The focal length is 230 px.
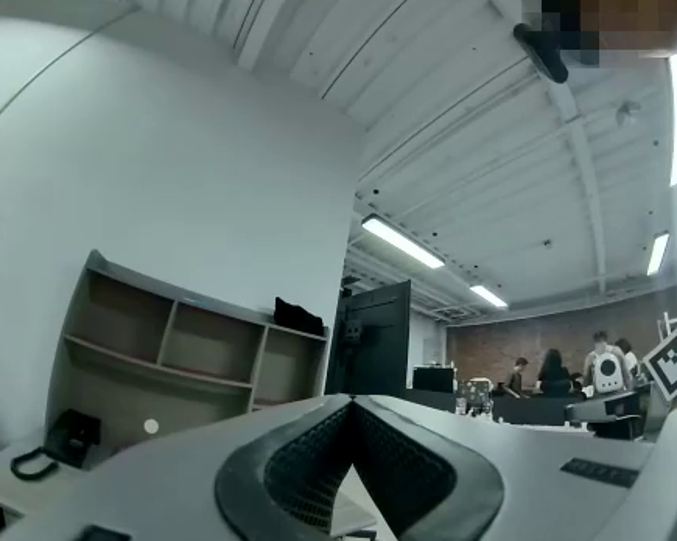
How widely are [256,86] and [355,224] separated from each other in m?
1.87

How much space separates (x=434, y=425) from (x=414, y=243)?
2.40 metres

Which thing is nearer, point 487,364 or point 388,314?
point 388,314

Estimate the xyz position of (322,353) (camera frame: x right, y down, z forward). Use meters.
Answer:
(-0.065, 0.339, 0.919)

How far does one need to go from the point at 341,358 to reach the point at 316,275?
73.1 centimetres

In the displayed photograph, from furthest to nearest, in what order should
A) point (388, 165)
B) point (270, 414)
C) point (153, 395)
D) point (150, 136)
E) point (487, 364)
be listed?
point (487, 364)
point (388, 165)
point (150, 136)
point (153, 395)
point (270, 414)

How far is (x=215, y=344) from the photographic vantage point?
80.0cm

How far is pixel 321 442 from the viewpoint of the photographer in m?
0.08

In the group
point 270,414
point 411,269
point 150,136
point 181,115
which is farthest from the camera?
point 411,269

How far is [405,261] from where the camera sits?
3524 mm

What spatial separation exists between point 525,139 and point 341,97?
149.4cm

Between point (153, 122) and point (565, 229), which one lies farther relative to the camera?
point (565, 229)

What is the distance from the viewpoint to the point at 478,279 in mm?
3721

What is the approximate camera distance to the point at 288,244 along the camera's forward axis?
3.536 feet

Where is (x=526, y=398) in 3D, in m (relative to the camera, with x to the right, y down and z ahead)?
(1.674, 1.151, 1.566)

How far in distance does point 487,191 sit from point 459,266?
1.67m

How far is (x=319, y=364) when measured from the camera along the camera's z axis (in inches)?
35.91

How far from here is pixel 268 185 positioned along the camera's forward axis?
1087 millimetres

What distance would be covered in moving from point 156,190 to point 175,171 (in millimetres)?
118

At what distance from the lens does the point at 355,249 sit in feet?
10.57

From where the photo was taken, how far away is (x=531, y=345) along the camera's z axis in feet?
12.34

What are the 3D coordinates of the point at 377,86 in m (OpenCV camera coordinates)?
(0.260, -1.299, 1.386)

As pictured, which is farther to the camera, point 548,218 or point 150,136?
point 548,218
